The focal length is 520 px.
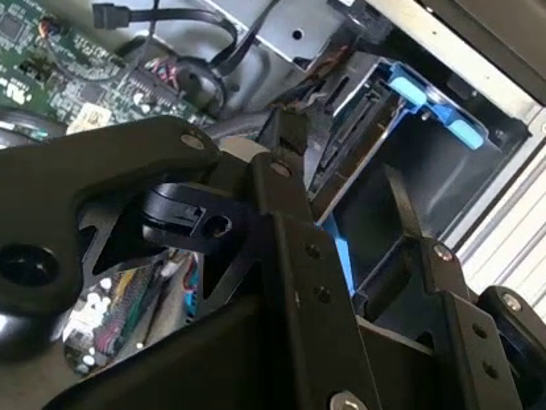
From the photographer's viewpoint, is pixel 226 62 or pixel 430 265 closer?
pixel 430 265

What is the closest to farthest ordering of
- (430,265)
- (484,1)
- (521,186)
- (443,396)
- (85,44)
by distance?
(443,396), (430,265), (484,1), (85,44), (521,186)

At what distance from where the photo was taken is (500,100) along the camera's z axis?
19.5 cm

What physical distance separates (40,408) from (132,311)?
277 mm

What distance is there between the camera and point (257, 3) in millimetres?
247

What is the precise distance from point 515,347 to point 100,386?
0.266ft

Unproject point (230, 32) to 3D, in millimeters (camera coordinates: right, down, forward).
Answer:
(-25, -104, 312)

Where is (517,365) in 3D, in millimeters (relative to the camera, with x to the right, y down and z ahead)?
(49, 33, 103)

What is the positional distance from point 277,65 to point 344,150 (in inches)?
5.77

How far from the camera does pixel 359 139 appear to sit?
22.0cm

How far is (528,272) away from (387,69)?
282mm

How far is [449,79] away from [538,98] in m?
0.035

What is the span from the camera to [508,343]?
105mm

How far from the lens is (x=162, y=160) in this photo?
9.8cm

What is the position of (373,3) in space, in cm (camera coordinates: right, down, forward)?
(3.6, -7.3, 18.2)

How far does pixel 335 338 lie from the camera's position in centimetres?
7.5

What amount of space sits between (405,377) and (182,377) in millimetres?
37

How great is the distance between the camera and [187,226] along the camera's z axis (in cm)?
10.6

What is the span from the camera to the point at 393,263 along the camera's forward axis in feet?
0.406

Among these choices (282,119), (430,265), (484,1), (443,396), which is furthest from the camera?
(484,1)

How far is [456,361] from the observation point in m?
0.084

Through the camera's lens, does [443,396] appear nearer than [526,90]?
Yes

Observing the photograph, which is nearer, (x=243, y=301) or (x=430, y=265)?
(x=243, y=301)
